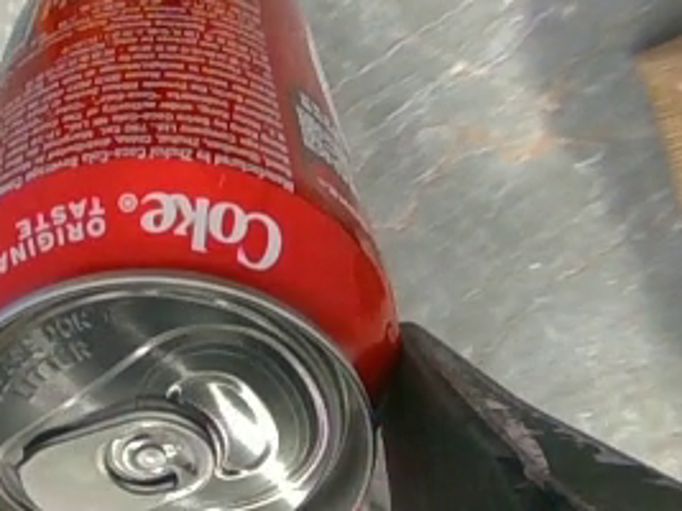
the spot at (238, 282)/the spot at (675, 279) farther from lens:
the spot at (675, 279)
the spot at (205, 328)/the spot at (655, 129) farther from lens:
the spot at (655, 129)
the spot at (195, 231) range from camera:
4.4 in
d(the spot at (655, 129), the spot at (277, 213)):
10.0 in
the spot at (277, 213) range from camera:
4.6 in
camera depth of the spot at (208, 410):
4.7 in
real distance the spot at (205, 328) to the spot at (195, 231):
0.4 in
